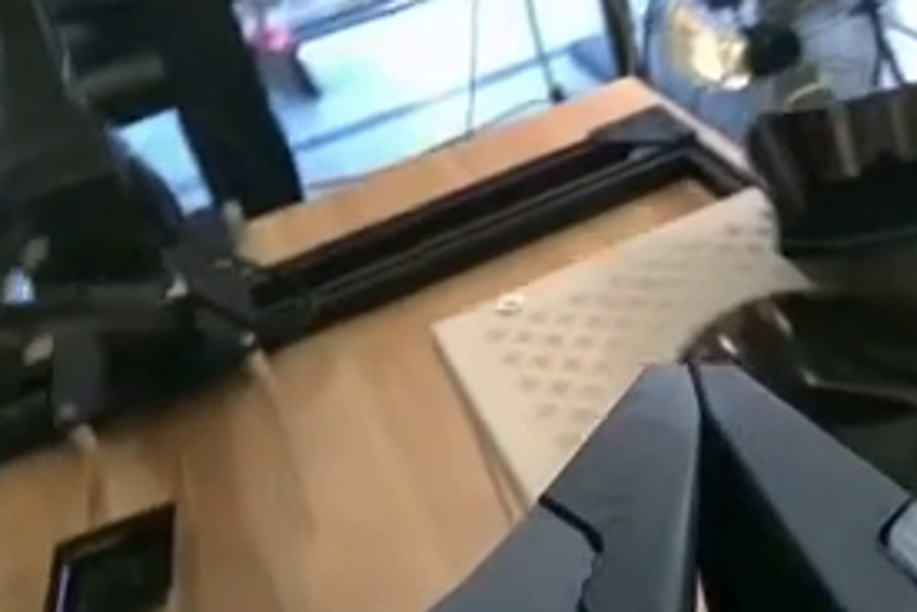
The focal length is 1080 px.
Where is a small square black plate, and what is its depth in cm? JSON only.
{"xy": [111, 567], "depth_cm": 52.3}
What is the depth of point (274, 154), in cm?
109.9
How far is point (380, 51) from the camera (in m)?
3.526
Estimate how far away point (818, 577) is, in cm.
6.6
